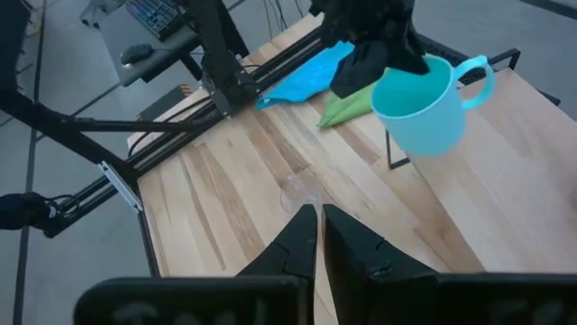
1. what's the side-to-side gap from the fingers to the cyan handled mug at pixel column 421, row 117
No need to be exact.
Right by 12 cm
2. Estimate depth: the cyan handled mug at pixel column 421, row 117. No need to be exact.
29 cm
